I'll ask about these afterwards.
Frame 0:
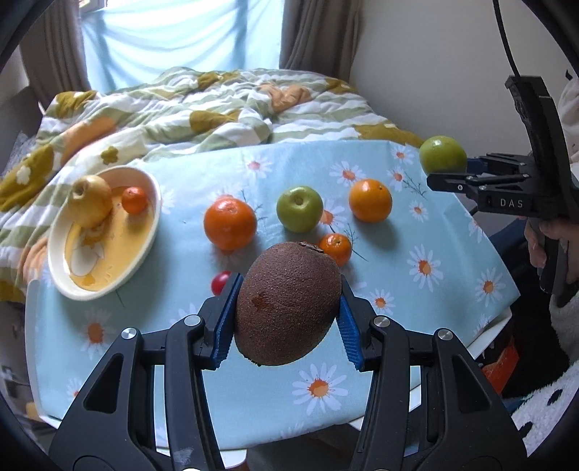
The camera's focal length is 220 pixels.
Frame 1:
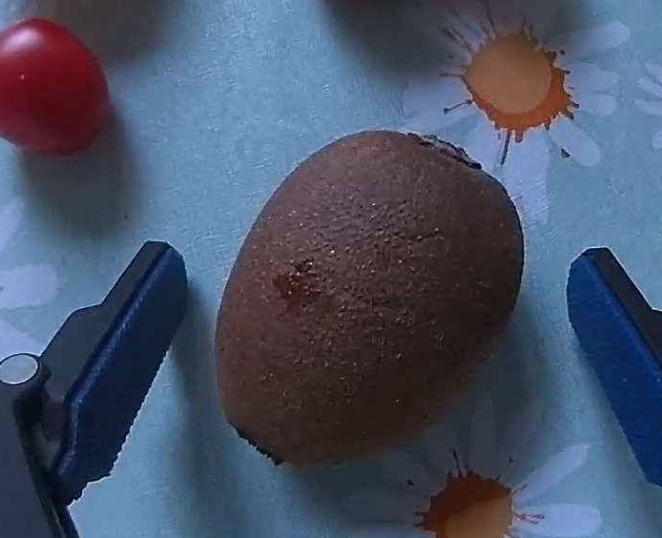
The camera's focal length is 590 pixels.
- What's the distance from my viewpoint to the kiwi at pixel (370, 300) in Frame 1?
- About 9.1cm from the camera.
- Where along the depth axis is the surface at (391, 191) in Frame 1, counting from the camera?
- The camera is 9.5cm from the surface at (391, 191) in Frame 1.
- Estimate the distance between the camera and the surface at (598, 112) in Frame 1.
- Estimated at 13.0cm.
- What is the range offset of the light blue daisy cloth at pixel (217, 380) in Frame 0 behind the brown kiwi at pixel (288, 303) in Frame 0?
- Approximately 7.5cm.
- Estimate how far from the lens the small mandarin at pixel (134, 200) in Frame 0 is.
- It's 22.8cm away.
